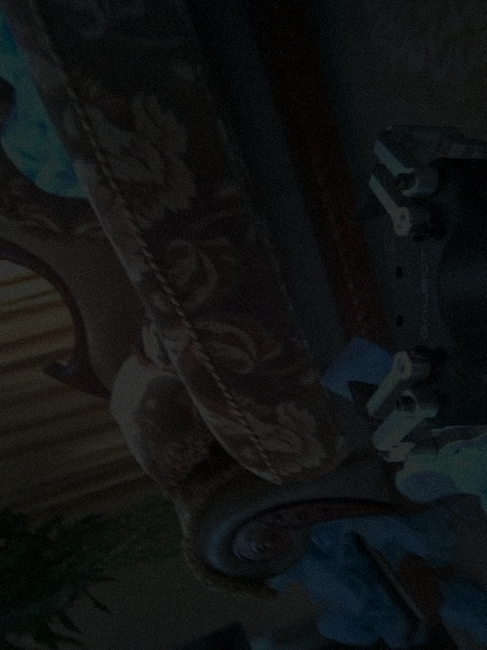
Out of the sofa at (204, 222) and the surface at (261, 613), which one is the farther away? the surface at (261, 613)
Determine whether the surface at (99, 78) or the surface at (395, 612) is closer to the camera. the surface at (99, 78)
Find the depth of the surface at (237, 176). 58.1cm
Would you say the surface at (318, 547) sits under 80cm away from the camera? no
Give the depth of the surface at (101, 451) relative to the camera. 240.4cm
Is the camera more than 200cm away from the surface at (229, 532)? no
